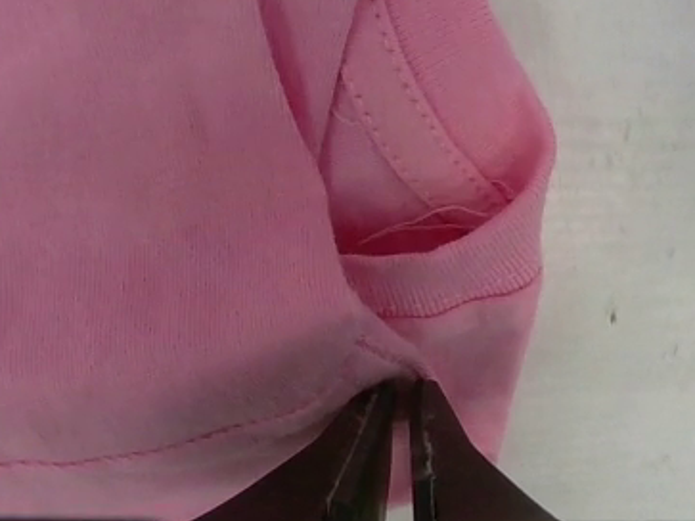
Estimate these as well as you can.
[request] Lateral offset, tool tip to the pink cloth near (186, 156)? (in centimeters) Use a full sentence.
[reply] Seen from the wrist camera, the pink cloth is offset from the fingertips by 3.4 cm left.
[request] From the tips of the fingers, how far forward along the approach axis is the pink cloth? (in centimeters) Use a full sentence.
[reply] The gripper's remaining advance to be level with the pink cloth is 1.7 cm.
